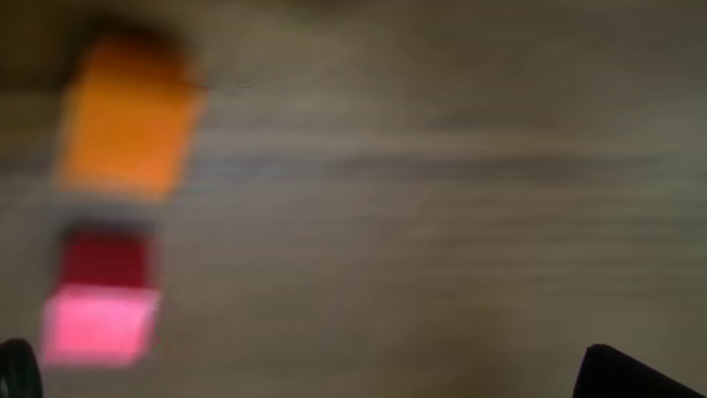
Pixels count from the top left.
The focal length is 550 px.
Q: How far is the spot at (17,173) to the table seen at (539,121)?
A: I get 15.8 cm.
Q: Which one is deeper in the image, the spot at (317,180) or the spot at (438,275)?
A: The spot at (438,275) lies farther out.
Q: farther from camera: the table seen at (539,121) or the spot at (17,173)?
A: My answer is the table seen at (539,121).
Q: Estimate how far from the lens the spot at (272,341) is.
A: The camera is 20.8 cm from the spot at (272,341).
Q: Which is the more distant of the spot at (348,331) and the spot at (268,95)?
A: It's the spot at (348,331).
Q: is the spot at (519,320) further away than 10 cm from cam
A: yes
